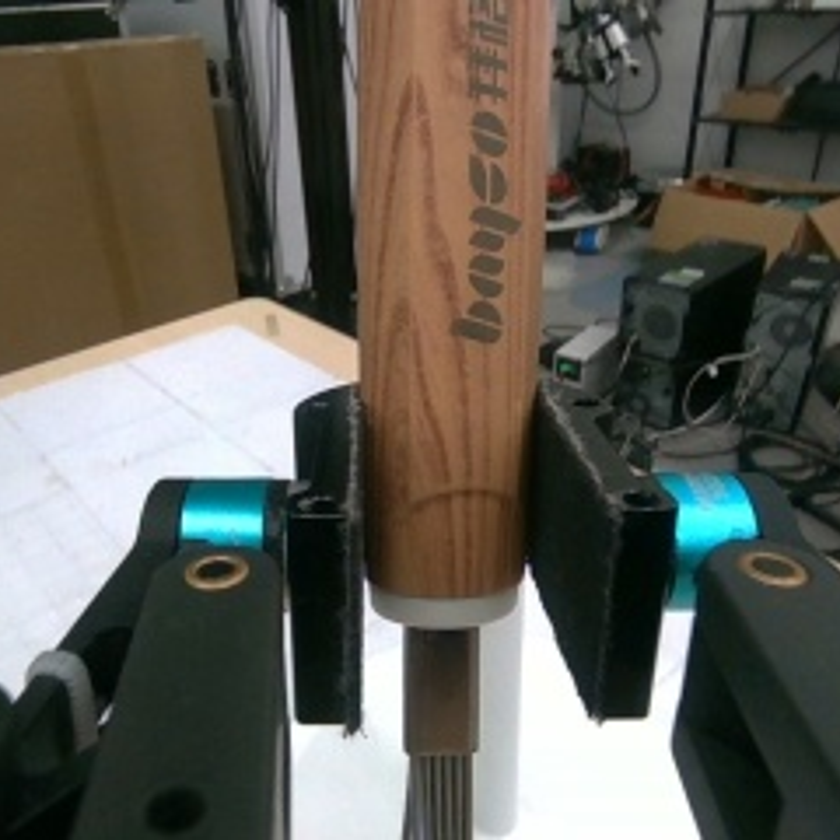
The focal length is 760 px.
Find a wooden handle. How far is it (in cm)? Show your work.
Location: (453, 120)
Opposite edges: (363, 297), (538, 300)
Apparent size = √((538 - 363)² + (300 - 297)²) = 175 px
True size ≈ 2.1 cm
Distance = focal length × true size / apparent size = 760 × 2.1 / 175 = 9.1 cm
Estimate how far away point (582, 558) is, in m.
0.079
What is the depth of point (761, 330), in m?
1.705
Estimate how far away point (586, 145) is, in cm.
345.5
